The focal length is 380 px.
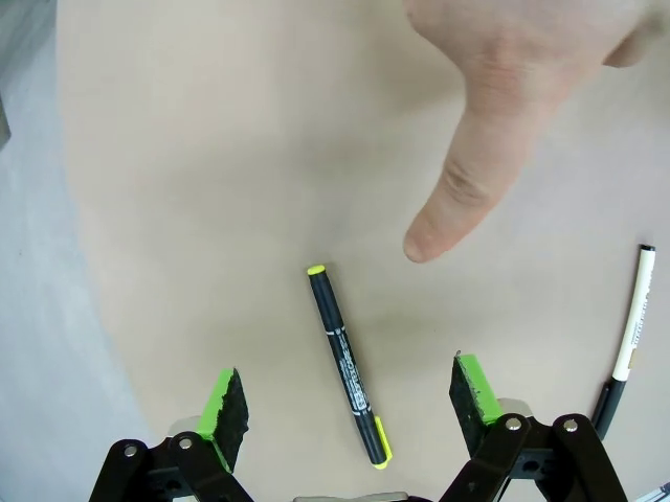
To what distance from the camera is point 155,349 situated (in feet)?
0.72

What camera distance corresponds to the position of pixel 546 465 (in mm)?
90

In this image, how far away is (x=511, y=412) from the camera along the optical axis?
0.11 metres

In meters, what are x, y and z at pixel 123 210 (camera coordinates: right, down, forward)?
(-0.126, -0.026, 0.202)

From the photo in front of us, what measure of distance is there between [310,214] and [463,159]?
0.10 m

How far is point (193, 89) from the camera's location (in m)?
0.18

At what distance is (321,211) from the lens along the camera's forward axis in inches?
7.56

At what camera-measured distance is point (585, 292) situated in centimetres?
18.7

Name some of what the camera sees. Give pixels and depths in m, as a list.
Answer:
- black marker [348, 366]: 0.197 m

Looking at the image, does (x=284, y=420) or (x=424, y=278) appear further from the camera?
(x=284, y=420)

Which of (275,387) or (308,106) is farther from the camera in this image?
(275,387)

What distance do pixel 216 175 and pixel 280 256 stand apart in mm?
56

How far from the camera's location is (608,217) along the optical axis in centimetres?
17.7

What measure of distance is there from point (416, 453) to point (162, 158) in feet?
0.77

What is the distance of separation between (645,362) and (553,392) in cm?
8.0

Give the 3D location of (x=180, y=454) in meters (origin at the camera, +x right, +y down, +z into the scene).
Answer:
(-0.045, 0.059, 0.094)

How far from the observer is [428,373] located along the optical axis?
20.5 centimetres

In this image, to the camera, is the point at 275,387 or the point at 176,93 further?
the point at 275,387
